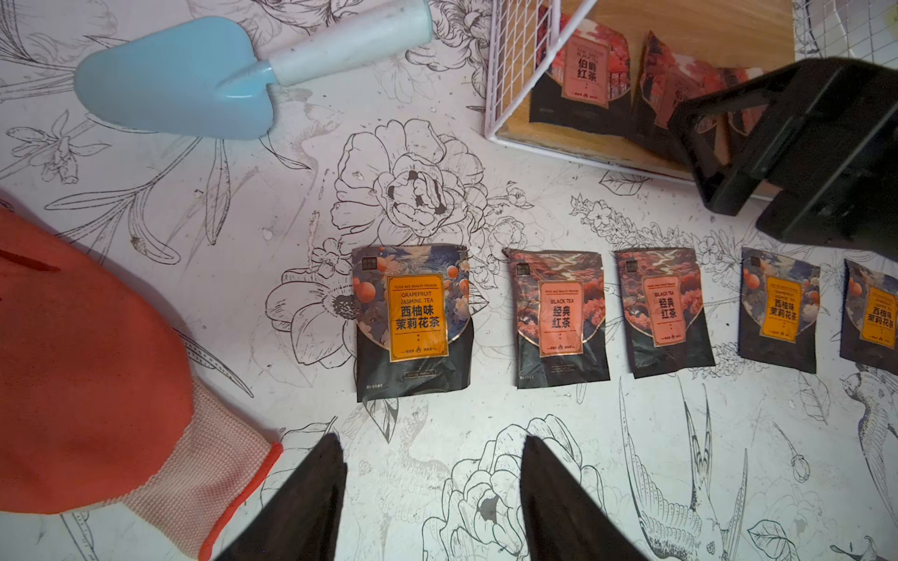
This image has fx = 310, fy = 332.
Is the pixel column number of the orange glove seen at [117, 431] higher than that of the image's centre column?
no
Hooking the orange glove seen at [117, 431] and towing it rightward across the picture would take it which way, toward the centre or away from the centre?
toward the centre
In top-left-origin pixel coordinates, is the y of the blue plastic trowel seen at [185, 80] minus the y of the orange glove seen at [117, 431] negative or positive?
negative
